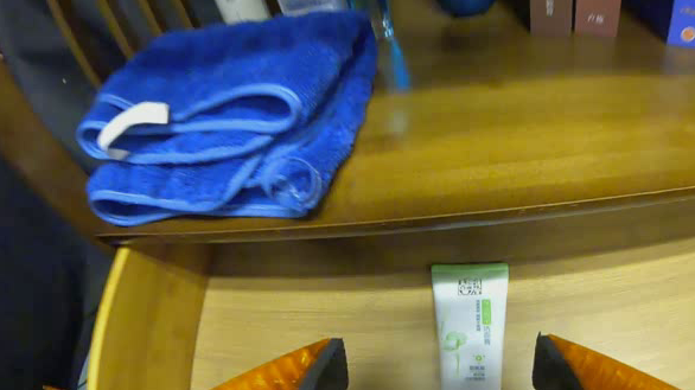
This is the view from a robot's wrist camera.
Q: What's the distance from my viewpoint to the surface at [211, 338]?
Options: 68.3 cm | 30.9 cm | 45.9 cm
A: 30.9 cm
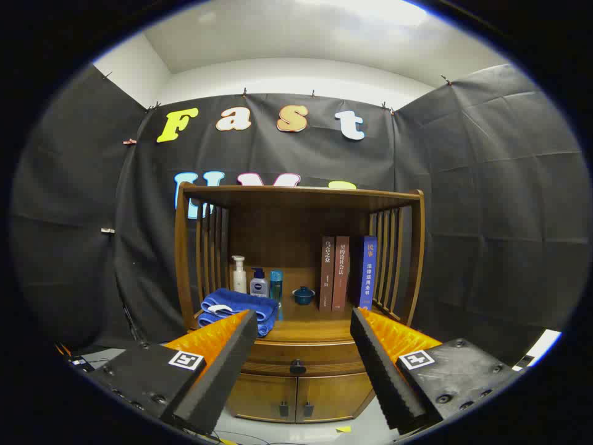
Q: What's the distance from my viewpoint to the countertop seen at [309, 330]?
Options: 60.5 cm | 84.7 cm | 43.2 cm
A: 43.2 cm
